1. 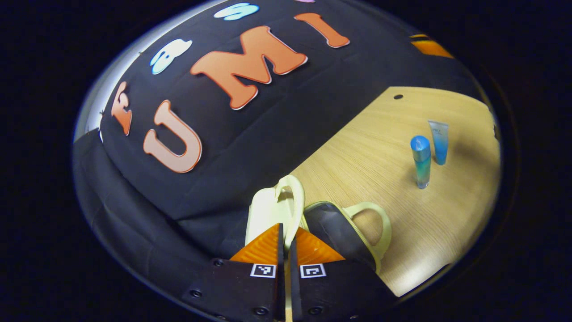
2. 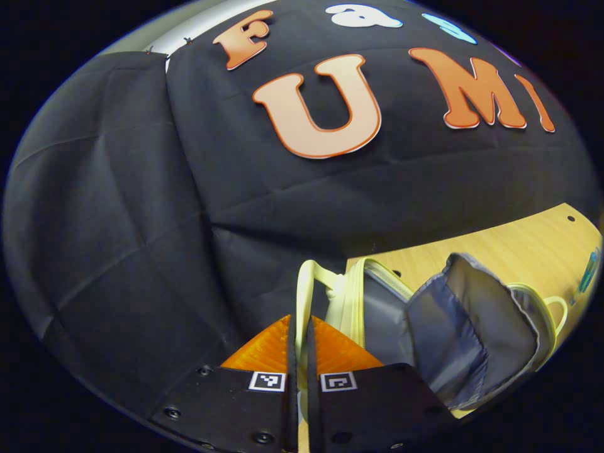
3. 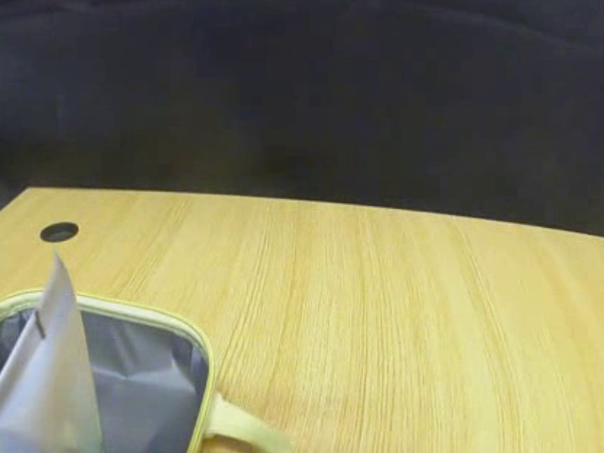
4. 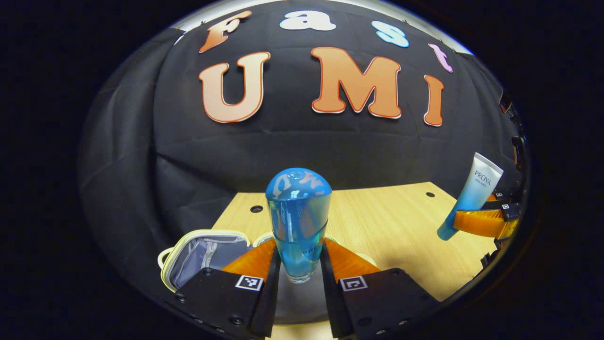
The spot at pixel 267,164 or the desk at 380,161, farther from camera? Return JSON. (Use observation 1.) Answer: {"estimate": "spot at pixel 267,164"}
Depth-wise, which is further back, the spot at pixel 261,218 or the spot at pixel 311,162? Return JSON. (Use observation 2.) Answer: {"estimate": "spot at pixel 261,218"}
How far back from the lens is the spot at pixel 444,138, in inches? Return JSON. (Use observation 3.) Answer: {"estimate_in": 21.7}
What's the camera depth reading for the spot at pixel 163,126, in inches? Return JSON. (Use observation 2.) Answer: {"estimate_in": 17.9}
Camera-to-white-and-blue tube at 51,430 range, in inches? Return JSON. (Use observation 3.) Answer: {"estimate_in": 3.3}
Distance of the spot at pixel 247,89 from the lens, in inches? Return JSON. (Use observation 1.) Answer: {"estimate_in": 17.8}
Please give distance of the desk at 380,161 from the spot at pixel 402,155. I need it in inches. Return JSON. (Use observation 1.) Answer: {"estimate_in": 3.1}
